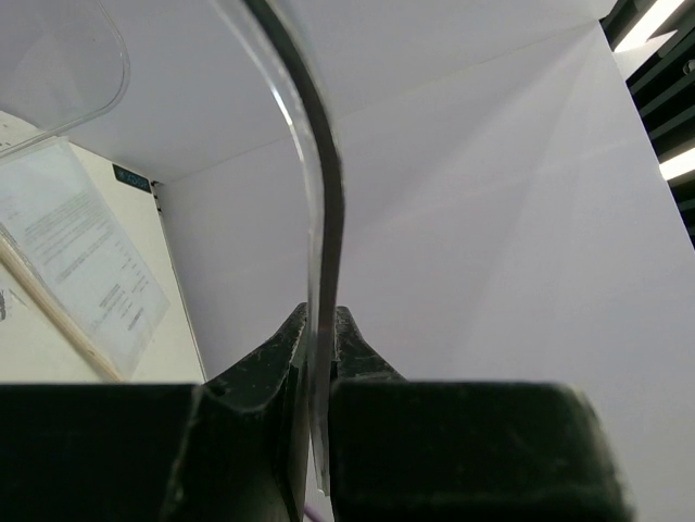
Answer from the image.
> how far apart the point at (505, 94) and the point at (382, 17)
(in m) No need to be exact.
Estimated: 0.32 meters.
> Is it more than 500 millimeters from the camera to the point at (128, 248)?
yep
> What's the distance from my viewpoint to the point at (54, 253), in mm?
That's 560 millimeters.
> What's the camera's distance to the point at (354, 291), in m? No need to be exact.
That's 0.83 meters.
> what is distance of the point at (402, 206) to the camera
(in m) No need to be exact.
Around 0.82 meters.
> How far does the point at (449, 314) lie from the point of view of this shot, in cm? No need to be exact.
The depth is 80 centimeters.
